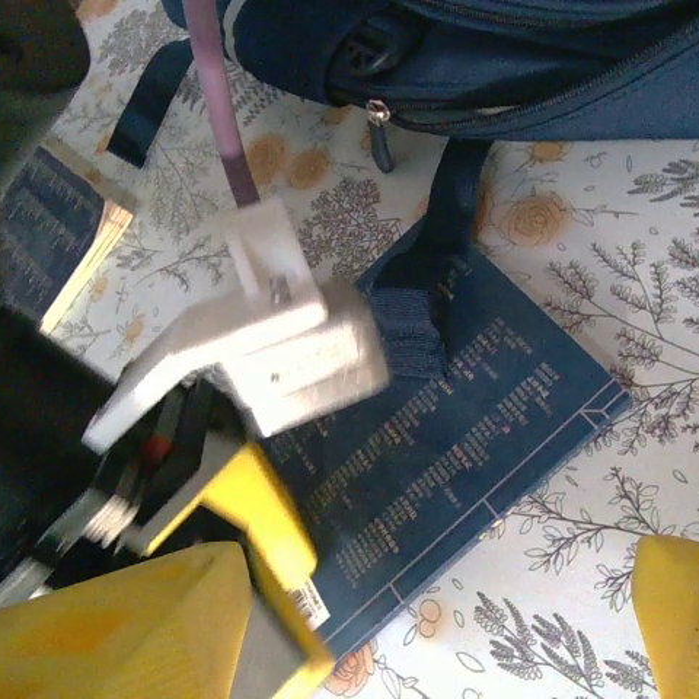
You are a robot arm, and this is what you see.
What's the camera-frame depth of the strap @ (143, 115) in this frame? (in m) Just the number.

0.402

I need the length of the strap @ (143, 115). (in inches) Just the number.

3.8

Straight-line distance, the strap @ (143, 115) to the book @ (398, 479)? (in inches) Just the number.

13.3

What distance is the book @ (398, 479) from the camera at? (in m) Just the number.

0.234

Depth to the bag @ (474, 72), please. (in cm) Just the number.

24.1

